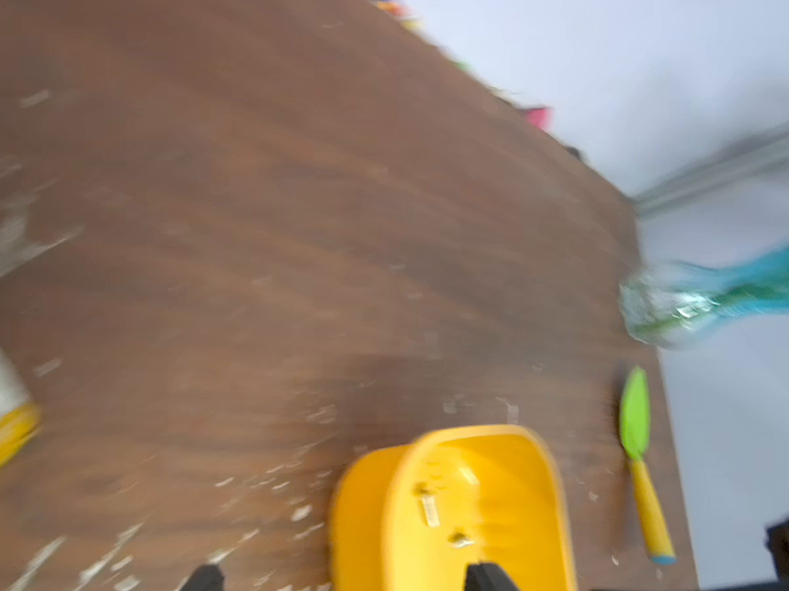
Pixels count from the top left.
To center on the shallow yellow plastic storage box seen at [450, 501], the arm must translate right.
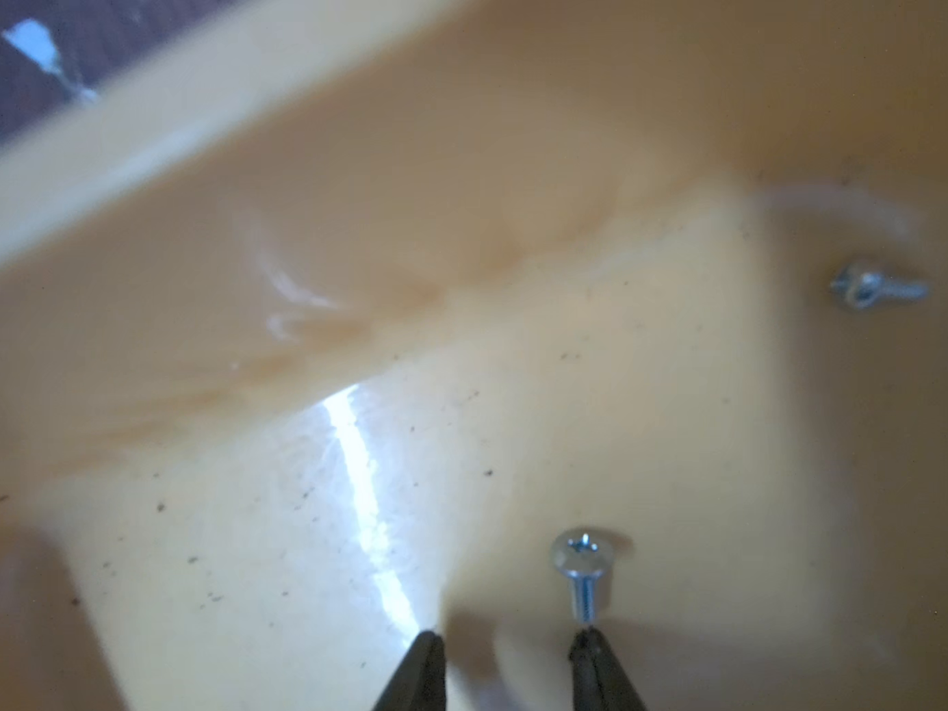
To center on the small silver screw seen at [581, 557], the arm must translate right.
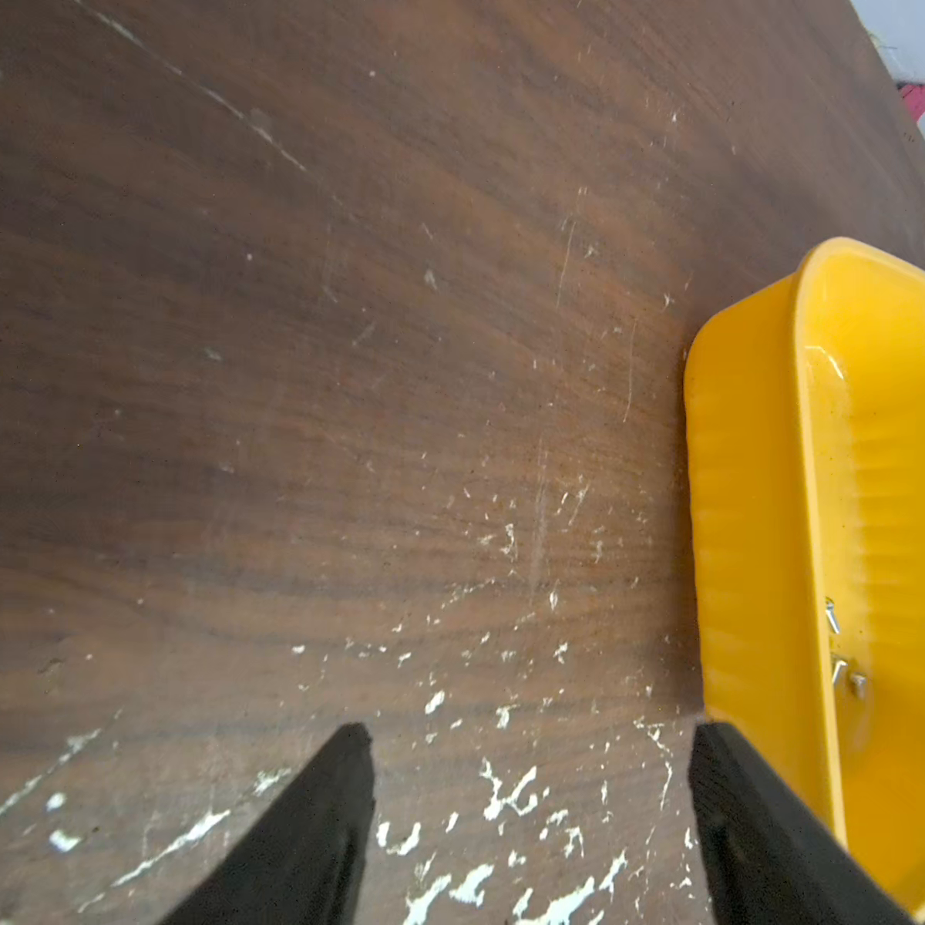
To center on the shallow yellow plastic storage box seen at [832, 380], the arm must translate right.
